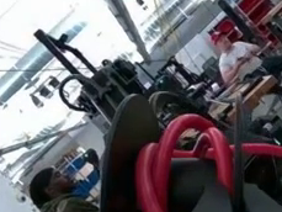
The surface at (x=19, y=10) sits 4.50 m from the camera.
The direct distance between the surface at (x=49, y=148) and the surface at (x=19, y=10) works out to 1.80 m.
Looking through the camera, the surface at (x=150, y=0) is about 5.43 m away.
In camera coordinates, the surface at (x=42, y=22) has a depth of 4.91 m.
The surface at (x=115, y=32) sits 5.40 m from the camera.
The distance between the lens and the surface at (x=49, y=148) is 5.39 m.
